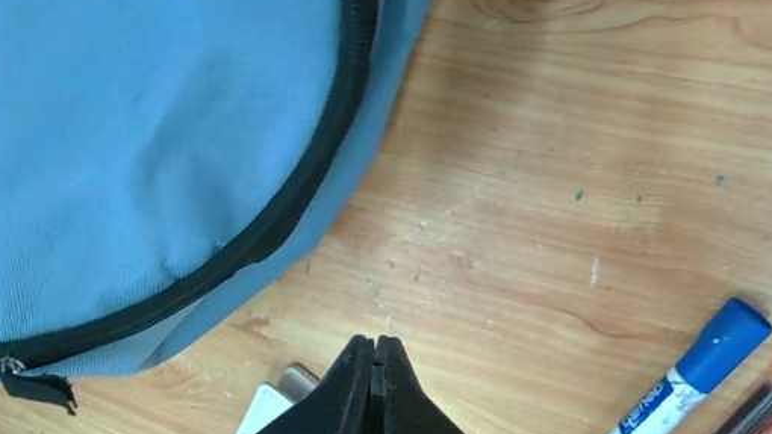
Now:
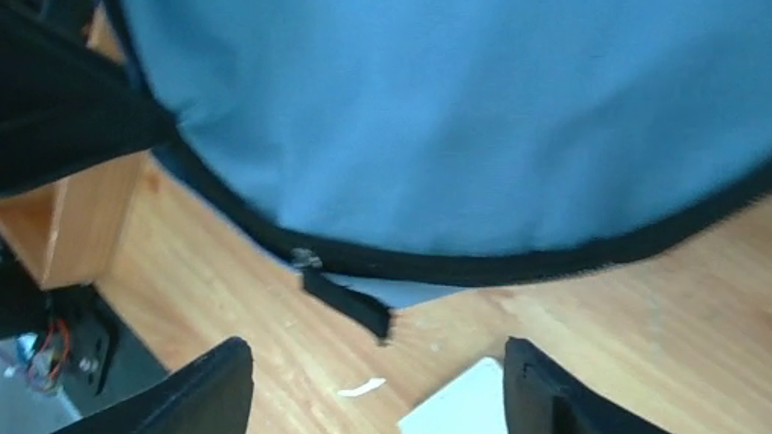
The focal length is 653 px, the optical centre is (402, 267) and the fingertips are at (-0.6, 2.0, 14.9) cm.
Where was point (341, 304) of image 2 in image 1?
[38, 394]
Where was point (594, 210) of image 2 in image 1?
[202, 226]
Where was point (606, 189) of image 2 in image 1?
[202, 204]
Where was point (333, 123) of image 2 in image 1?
out of view
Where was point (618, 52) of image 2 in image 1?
[161, 88]
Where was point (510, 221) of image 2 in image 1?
[143, 261]
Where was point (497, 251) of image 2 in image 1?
[150, 291]
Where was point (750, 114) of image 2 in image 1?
[283, 103]
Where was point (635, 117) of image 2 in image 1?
[193, 136]
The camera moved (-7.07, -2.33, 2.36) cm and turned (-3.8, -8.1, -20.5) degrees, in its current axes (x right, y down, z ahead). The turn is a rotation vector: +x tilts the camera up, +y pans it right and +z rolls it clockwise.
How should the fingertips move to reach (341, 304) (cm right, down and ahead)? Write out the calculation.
Same point in image 1: (38, 394)
Lens distortion: small
With the camera's turn undone = (38, 394) rotated by (3.8, 8.1, 20.5) degrees = (138, 234)
Shift in x = 138 − 341 = -203 px
Pixels from centre = 138 − 402 = -264 px
Depth = (focal length × move right − pixels from centre × move ahead) ÷ shift = (653 × (-7.07) − (-264) × 2.36) ÷ (-203) = (-4616.71 − (-623.04)) ÷ (-203) = -3993.67 ÷ (-203) = 19.7 cm
Right of the camera = (x − centre x) × depth ÷ focal length = (341 − 402) × 19.7 ÷ 653 = -1.8 cm
Down from the camera = (y − centre y) × depth ÷ focal length = (304 − 267) × 19.7 ÷ 653 = 1.1 cm
Offset = (right, down, depth) − fingertips = (-1.8, 1.1, 19.7) − (-0.6, 2.0, 14.9) = (-1.2, -0.9, 4.8) cm
Between the fingers? no
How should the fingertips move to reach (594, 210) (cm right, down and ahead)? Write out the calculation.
Same point in image 1: (202, 226)
Lens distortion: small
With the camera's turn undone = (202, 226) rotated by (3.8, 8.1, 20.5) degrees = (330, 135)
Shift in x = 330 − 594 = -264 px
Pixels from centre = 330 − 402 = -72 px
Depth = (focal length × move right − pixels from centre × move ahead) ÷ shift = (653 × (-7.07) − (-72) × 2.36) ÷ (-264) = (-4616.71 − (-169.92)) ÷ (-264) = -4446.79 ÷ (-264) = 16.8 cm
Right of the camera = (x − centre x) × depth ÷ focal length = (594 − 402) × 16.8 ÷ 653 = 4.9 cm
Down from the camera = (y − centre y) × depth ÷ focal length = (210 − 267) × 16.8 ÷ 653 = -1.5 cm
Offset = (right, down, depth) − fingertips = (4.9, -1.5, 16.8) − (-0.6, 2.0, 14.9) = (5.5, -3.5, 1.9) cm
Between the fingers? no
